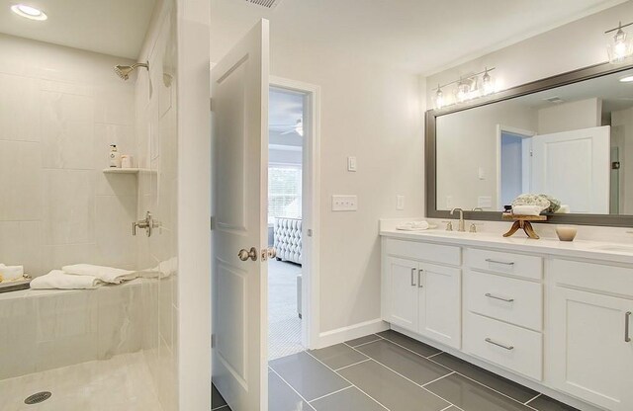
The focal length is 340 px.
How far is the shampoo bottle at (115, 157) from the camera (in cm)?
252.1
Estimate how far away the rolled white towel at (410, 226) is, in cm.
299.0
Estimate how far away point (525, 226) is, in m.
2.393
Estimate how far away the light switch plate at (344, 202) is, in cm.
275.8
